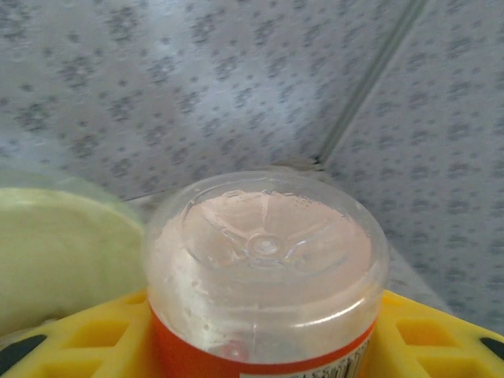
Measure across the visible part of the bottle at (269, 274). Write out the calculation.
Physical size ≈ 5.1 cm
Edge pixels: (146, 274), (387, 274)
Apparent size = 387 - 146 = 241 px
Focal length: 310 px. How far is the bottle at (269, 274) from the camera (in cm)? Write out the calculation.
Depth = focal length · physical size / apparent size = 310 · 5.1 / 241 = 6.6 cm
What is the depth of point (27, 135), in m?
0.43
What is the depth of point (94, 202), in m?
0.27
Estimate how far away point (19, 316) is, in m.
0.37
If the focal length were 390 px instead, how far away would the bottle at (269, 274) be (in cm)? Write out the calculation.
Depth = focal length · physical size / apparent size = 390 · 5.1 / 241 = 8.3 cm
